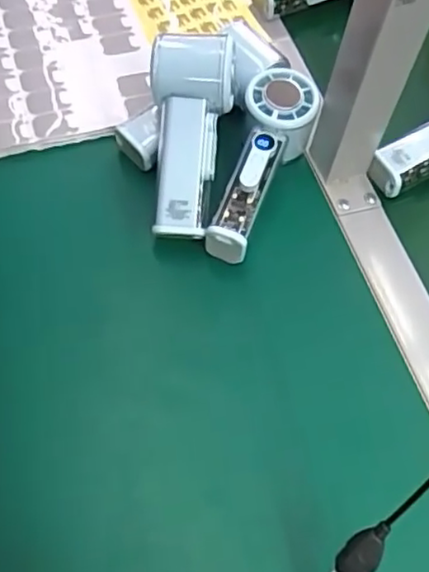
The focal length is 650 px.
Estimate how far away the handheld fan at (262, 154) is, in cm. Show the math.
Edge pixels: (293, 68), (221, 260)
Physical size ≈ 15.5 cm
Size in pixels = √((293 − 221)² + (260 − 68)²) = 205 px
Depth = focal length × physical size ÷ size in pixels = 650 × 15.5 ÷ 205 = 49.1 cm
